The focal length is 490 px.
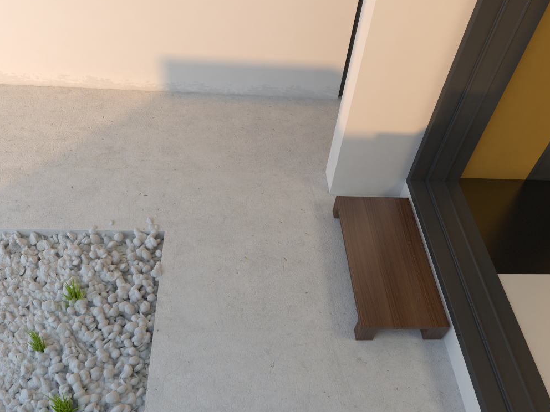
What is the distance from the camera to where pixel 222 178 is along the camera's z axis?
246cm

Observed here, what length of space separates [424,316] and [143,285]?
3.70 ft

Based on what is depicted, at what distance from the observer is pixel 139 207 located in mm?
2272

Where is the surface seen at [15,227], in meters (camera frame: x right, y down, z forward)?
(-1.12, 0.09, 2.13)

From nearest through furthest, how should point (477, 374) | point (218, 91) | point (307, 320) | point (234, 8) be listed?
point (477, 374), point (307, 320), point (234, 8), point (218, 91)

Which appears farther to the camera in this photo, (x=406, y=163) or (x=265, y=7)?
(x=265, y=7)

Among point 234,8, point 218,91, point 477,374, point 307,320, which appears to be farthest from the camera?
point 218,91

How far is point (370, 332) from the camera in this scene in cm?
184

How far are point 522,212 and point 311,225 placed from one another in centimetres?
99

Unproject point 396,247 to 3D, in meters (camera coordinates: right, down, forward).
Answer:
(0.52, 0.18, 2.10)

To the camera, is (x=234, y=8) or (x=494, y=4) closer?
(x=494, y=4)

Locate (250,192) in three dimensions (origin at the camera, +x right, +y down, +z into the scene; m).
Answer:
(-0.12, -0.06, 2.40)

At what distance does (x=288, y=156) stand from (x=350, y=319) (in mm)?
1009

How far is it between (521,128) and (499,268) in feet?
2.16

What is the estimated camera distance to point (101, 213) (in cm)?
223

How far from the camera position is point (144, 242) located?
2165 millimetres

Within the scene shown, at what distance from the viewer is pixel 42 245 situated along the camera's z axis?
212 cm

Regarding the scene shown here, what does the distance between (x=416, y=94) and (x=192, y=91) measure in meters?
1.40

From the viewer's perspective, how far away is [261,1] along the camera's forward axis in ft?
8.51

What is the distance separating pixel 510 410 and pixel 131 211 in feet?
5.65

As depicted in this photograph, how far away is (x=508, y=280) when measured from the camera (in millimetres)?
1987

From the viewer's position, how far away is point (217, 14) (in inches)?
103

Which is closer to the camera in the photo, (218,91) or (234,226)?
(234,226)
